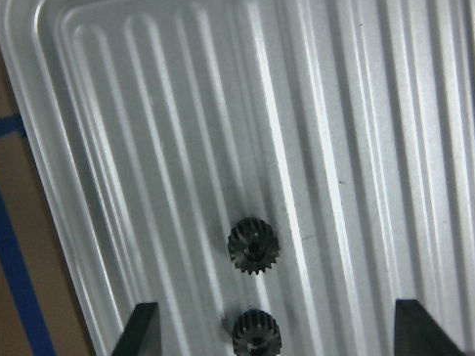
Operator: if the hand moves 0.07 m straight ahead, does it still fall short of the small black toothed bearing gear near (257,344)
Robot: no
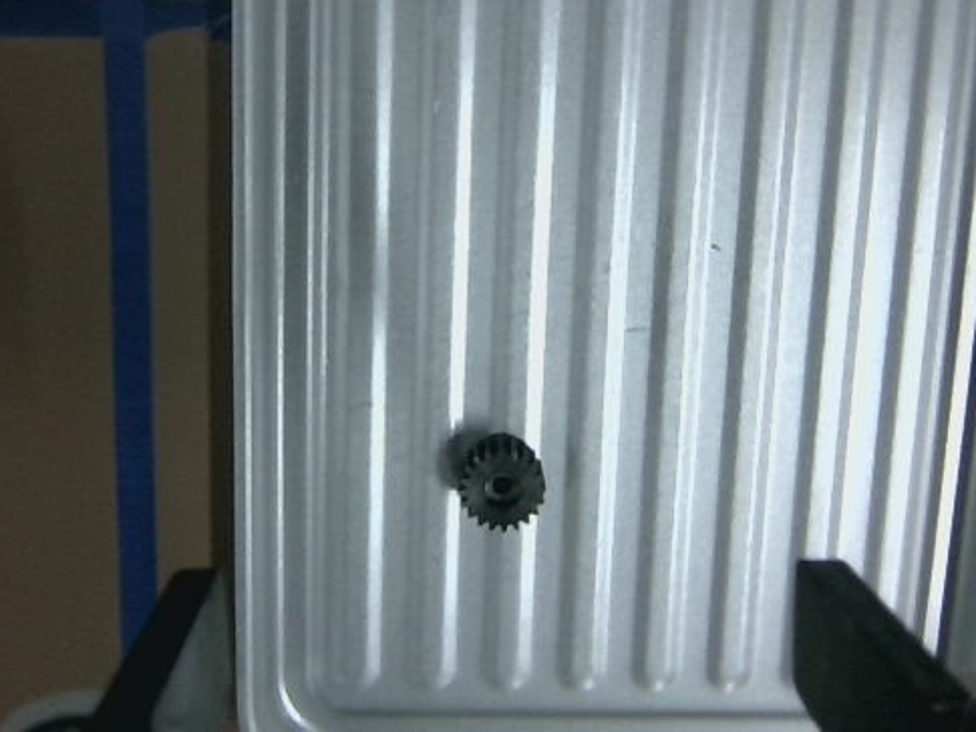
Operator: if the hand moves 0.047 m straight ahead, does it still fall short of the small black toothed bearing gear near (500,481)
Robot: yes
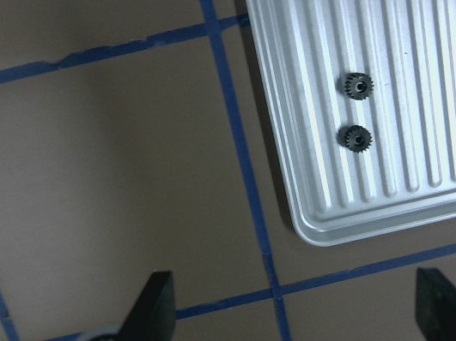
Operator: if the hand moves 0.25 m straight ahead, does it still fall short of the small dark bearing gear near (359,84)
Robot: no
